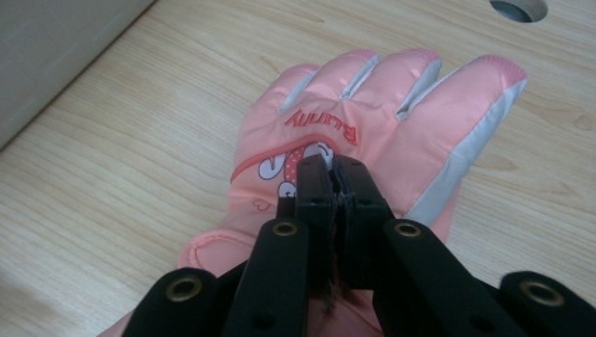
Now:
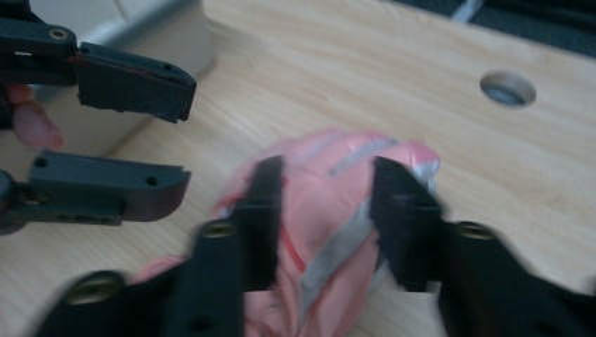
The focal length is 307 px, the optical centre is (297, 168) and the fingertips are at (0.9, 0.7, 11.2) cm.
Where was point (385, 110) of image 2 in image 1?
[392, 32]
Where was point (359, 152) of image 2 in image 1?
[425, 78]
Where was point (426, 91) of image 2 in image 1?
[434, 10]
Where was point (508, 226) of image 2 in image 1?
[538, 151]
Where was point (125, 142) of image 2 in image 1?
[68, 87]
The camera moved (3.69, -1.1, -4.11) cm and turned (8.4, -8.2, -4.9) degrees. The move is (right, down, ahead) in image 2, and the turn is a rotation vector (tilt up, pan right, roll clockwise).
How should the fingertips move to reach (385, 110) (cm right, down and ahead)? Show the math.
In image 1: (392, 32)
Lens distortion: small
Corrected for the turn = (392, 32) rotated by (-8.4, 8.2, 4.9) degrees = (446, 87)
Shift in x = 446 − 385 = 61 px
Pixels from centre = 446 − 297 = 149 px
Depth = (focal length × move right − pixels from centre × move ahead) ÷ shift = (307 × 3.69 − 149 × (-4.11)) ÷ 61 = (1132.83 − (-612.39)) ÷ 61 = 1745.22 ÷ 61 = 28.6 cm
Right of the camera = (x − centre x) × depth ÷ focal length = (385 − 297) × 28.6 ÷ 307 = 8.2 cm
Down from the camera = (y − centre y) × depth ÷ focal length = (110 − 168) × 28.6 ÷ 307 = -5.4 cm
Offset = (right, down, depth) − fingertips = (8.2, -5.4, 28.6) − (0.9, 0.7, 11.2) = (7.3, -6.1, 17.4) cm
Is that point where the fingertips would close? no
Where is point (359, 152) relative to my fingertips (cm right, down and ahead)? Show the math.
In image 1: (425, 78)
Lens distortion: small
Corrected for the turn = (425, 78) rotated by (-8.4, 8.2, 4.9) degrees = (481, 134)
Shift in x = 481 − 359 = 122 px
Pixels from centre = 481 − 297 = 184 px
Depth = (focal length × move right − pixels from centre × move ahead) ÷ shift = (307 × 3.69 − 184 × (-4.11)) ÷ 122 = (1132.83 − (-756.24)) ÷ 122 = 1889.07 ÷ 122 = 15.5 cm
Right of the camera = (x − centre x) × depth ÷ focal length = (359 − 297) × 15.5 ÷ 307 = 3.1 cm
Down from the camera = (y − centre y) × depth ÷ focal length = (152 − 168) × 15.5 ÷ 307 = -0.8 cm
Offset = (right, down, depth) − fingertips = (3.1, -0.8, 15.5) − (0.9, 0.7, 11.2) = (2.2, -1.5, 4.3) cm
Is that point where the fingertips would close? no
